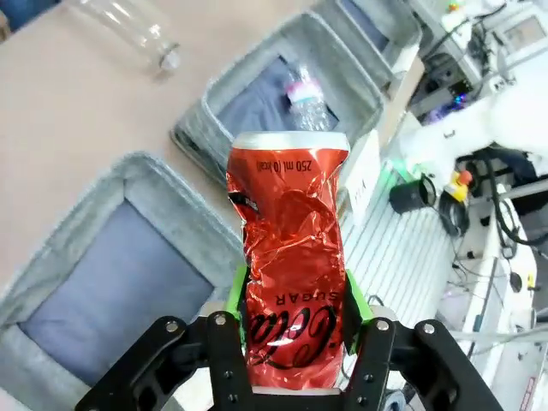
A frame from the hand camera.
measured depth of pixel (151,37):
45.4 centimetres
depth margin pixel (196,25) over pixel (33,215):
18.8 centimetres
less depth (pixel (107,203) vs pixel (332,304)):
pixel (332,304)
